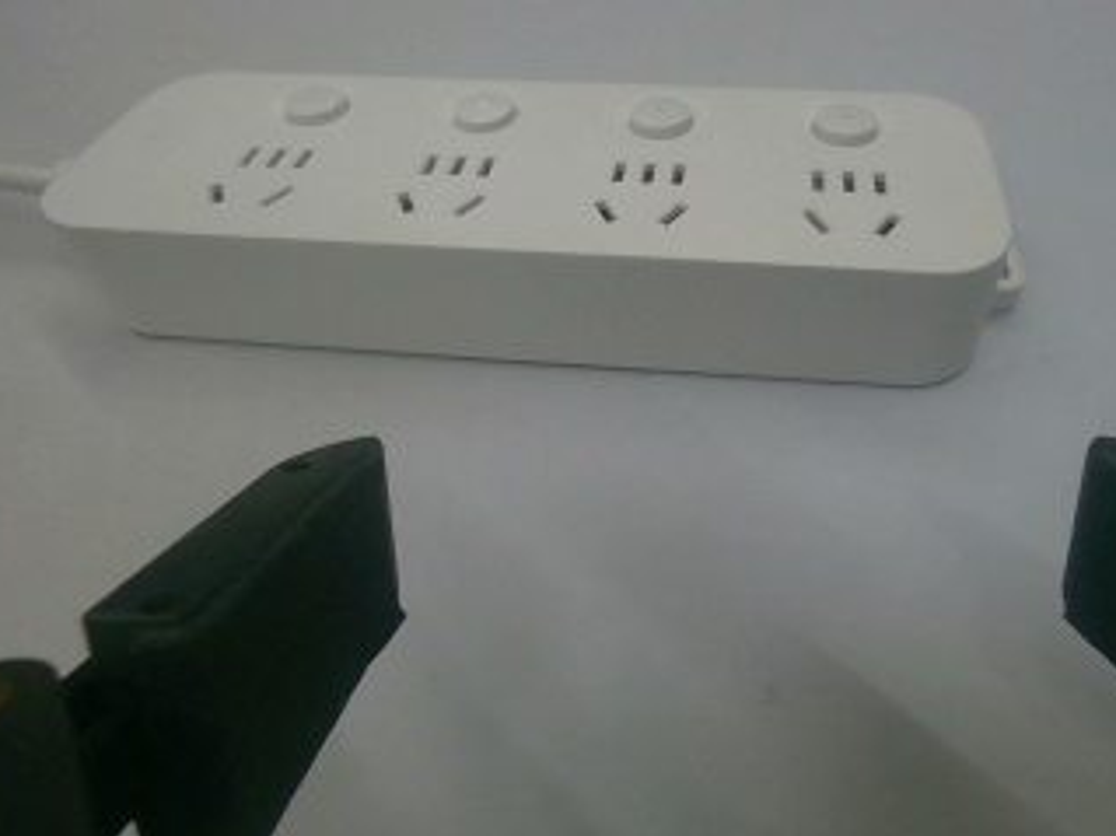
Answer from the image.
What would the power strip seen at (613, 225) measure tip to tip?
Answer:
I'd put the power strip seen at (613, 225) at 7.7 in.
